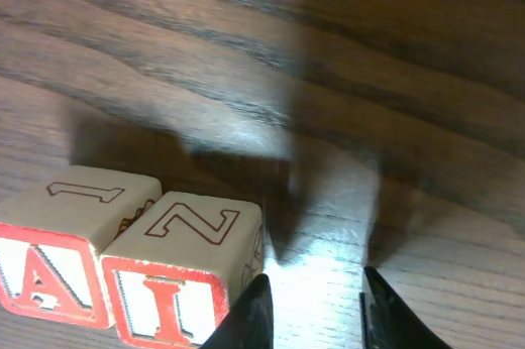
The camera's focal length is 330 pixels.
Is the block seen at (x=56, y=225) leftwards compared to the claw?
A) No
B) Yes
B)
